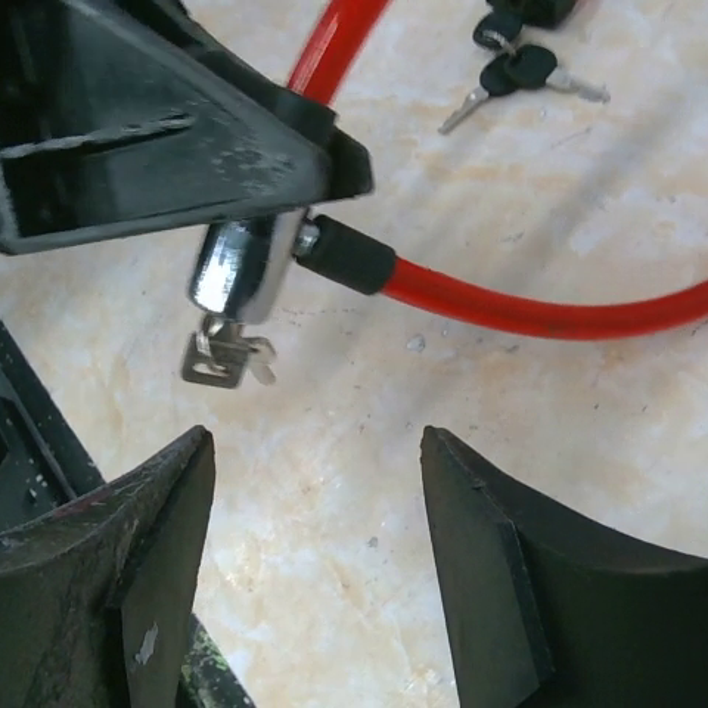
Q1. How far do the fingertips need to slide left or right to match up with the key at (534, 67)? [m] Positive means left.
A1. -0.101

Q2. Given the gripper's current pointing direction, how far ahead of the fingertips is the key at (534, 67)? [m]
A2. 0.209

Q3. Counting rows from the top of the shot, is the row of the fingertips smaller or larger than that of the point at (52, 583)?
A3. smaller

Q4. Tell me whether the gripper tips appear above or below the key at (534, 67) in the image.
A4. below

